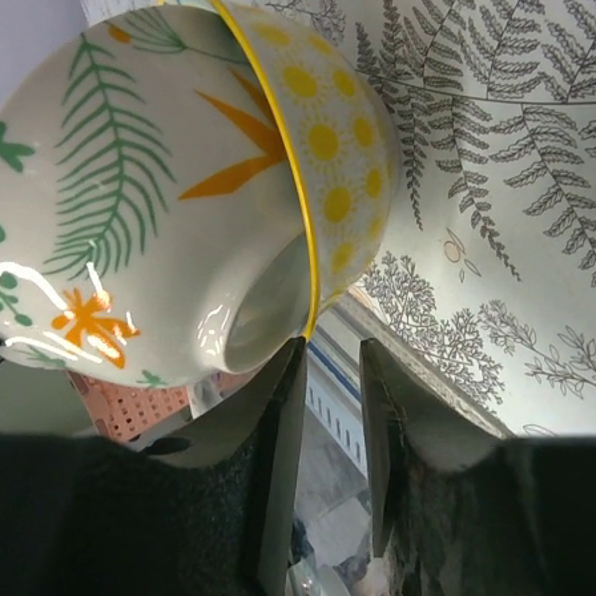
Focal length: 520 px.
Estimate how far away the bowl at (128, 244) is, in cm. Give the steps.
Physical span ≈ 8.7 cm
Opposite edges: (83, 32), (154, 385)
Apparent span = √((154 - 83)² + (385 - 32)²) = 360 px
Depth = focal length × physical span / apparent span = 520 × 8.7 / 360 = 12.6 cm
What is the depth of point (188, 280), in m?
0.120
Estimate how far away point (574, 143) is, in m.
0.121
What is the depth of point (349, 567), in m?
0.417
